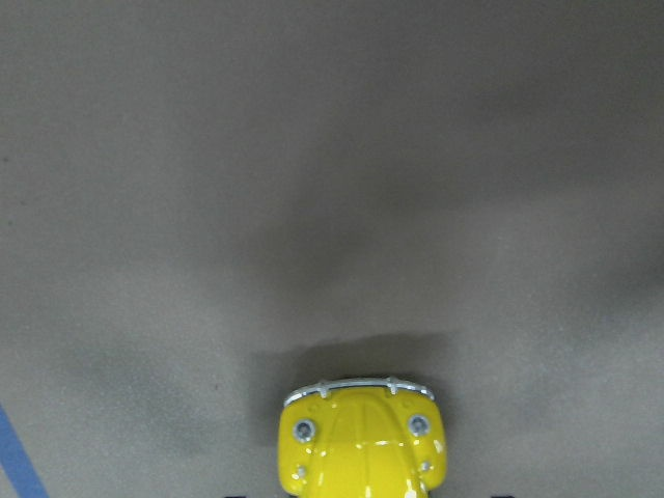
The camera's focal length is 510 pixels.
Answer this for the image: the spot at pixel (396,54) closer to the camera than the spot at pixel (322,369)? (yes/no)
yes

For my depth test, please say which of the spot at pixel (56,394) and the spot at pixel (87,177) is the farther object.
the spot at pixel (56,394)

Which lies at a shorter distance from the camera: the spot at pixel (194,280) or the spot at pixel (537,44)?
the spot at pixel (537,44)

